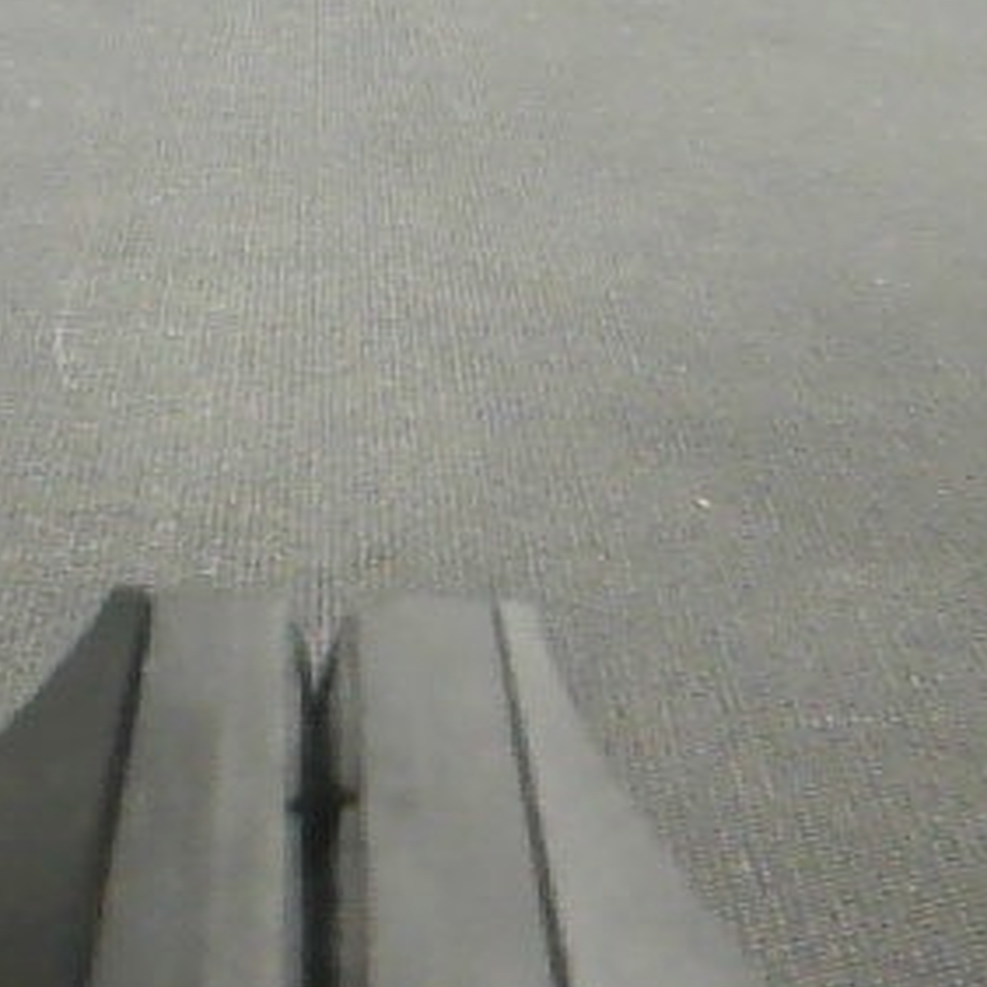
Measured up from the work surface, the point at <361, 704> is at 0.133 m.
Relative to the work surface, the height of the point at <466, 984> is 0.136 m.
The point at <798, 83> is 0.000 m above the work surface.
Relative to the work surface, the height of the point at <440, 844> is 0.134 m.
